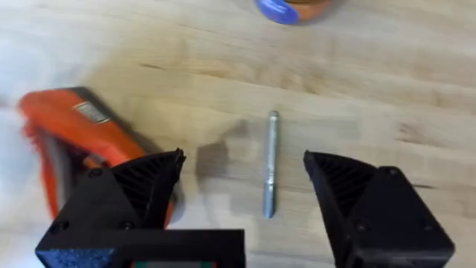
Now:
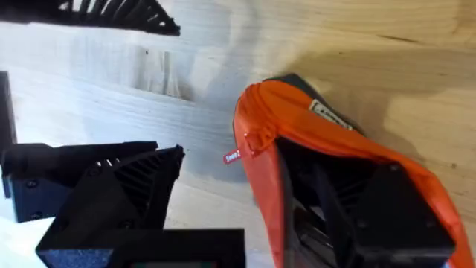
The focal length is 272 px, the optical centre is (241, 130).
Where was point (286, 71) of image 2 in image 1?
[82, 86]
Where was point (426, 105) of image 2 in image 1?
[167, 106]
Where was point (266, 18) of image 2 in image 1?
[67, 52]
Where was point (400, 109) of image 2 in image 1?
[153, 109]
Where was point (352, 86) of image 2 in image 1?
[125, 96]
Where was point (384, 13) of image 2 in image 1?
[140, 52]
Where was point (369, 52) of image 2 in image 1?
[133, 75]
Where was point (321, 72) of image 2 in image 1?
[105, 87]
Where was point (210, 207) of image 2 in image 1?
[24, 193]
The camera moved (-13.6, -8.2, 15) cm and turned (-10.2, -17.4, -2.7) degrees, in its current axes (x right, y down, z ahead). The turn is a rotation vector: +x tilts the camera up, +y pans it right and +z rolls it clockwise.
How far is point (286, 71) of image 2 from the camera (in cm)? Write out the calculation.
In image 1: (82, 86)
Lens distortion: small
Without the rotation = (82, 86) rotated by (10.2, 17.4, 2.7) degrees = (177, 37)
Shift in x = 177 - 286 = -109 px
Pixels from centre = 177 - 241 = -64 px
Depth = (focal length × move right - pixels from centre × move ahead) / shift = (272 × (-13.6) - (-64) × 15) / (-109) = (-3699.2 - (-960)) / (-109) = -2739.2 / (-109) = 25.1 cm
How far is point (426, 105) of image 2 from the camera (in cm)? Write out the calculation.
In image 1: (167, 106)
Lens distortion: small
Without the rotation = (167, 106) rotated by (10.2, 17.4, 2.7) degrees = (253, 56)
Shift in x = 253 - 426 = -173 px
Pixels from centre = 253 - 241 = 12 px
Depth = (focal length × move right - pixels from centre × move ahead) / shift = (272 × (-13.6) - 12 × 15) / (-173) = (-3699.2 - 180) / (-173) = -3879.2 / (-173) = 22.4 cm
